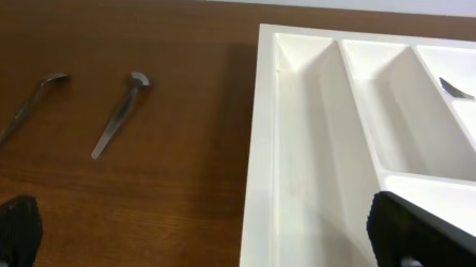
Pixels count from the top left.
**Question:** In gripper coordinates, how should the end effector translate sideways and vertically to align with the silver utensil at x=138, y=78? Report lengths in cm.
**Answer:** left: 8.3, down: 9.9

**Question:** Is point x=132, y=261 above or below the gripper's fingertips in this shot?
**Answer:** below

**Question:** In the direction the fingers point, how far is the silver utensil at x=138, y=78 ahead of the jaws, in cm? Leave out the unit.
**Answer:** 30.8

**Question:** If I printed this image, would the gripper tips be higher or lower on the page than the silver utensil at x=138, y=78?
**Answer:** lower

